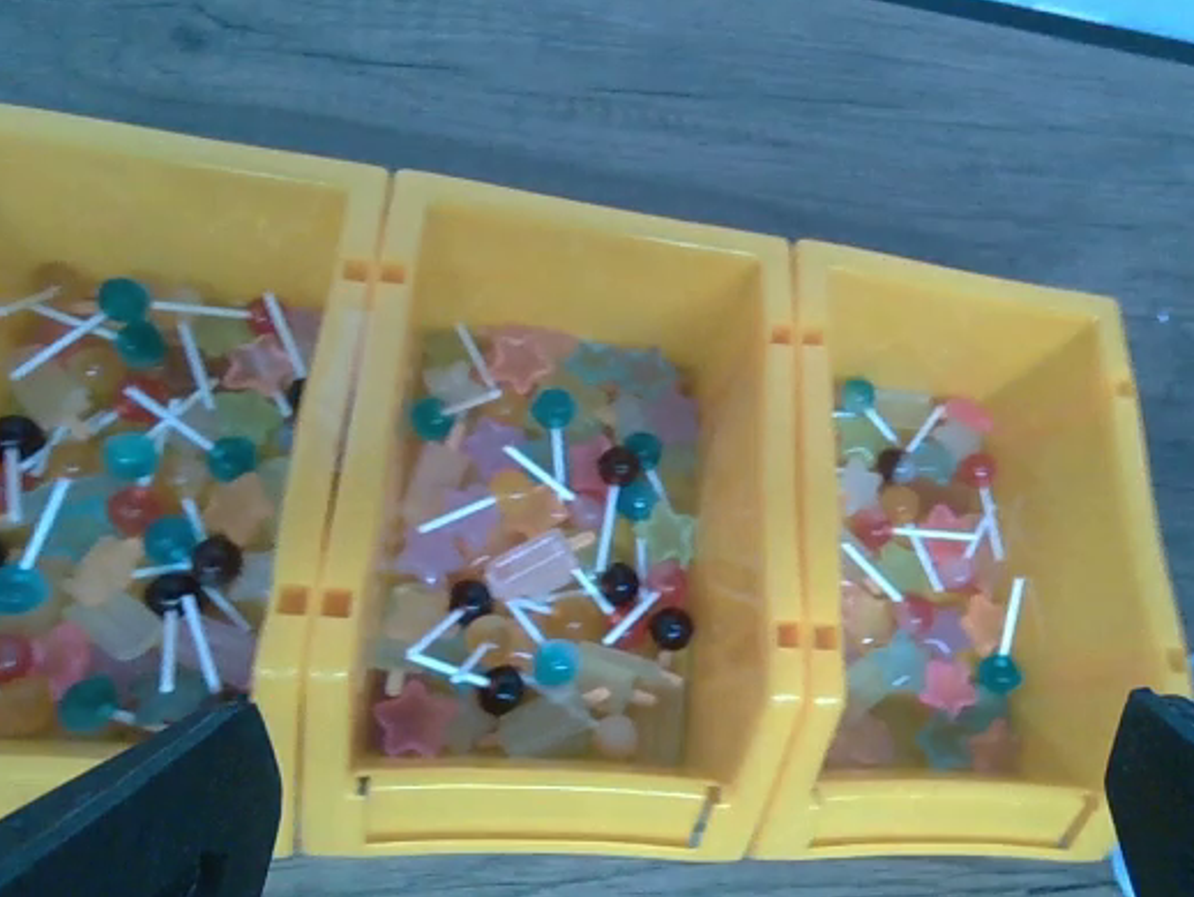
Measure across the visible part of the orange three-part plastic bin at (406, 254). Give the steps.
Actual size: about 18.0 cm
Opposite edges: (492, 848), (595, 209)
Size in pixels = sqrt((595 - 492)^2 + (848 - 209)^2) = 647 px
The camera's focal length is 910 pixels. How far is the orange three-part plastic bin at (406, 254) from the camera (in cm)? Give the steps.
Distance = focal length * actual size / size in pixels = 910 * 18.0 / 647 = 25.3 cm
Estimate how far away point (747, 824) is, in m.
0.25
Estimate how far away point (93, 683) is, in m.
0.24
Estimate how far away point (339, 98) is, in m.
0.35
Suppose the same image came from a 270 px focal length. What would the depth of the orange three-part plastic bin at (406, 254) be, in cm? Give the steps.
Distance = focal length * actual size / size in pixels = 270 * 18.0 / 647 = 7.5 cm
